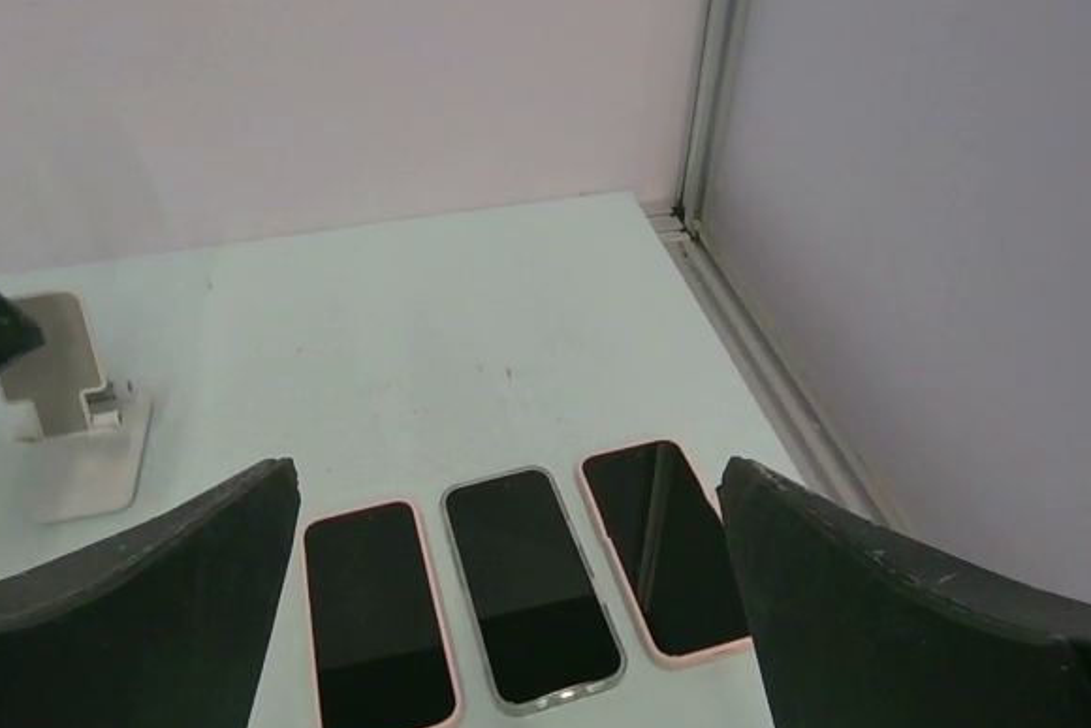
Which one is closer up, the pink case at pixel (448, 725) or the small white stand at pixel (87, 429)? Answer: Going with the pink case.
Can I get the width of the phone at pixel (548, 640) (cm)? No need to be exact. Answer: I'd put it at 7 cm.
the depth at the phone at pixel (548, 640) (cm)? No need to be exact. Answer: 40 cm.
